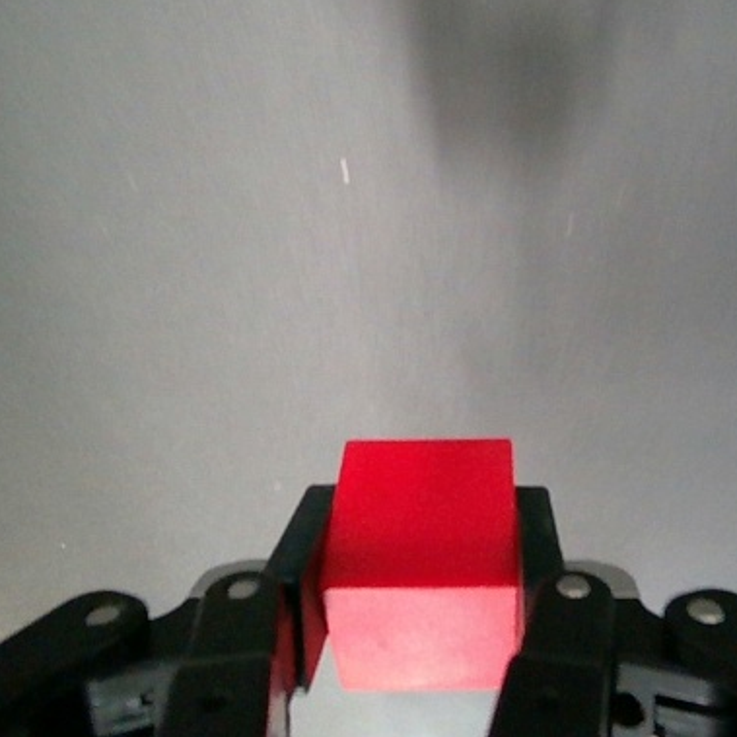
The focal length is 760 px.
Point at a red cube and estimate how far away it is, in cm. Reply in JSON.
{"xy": [422, 592], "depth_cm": 12.8}
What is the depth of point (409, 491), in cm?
14.3
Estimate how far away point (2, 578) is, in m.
0.327
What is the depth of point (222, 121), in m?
0.209
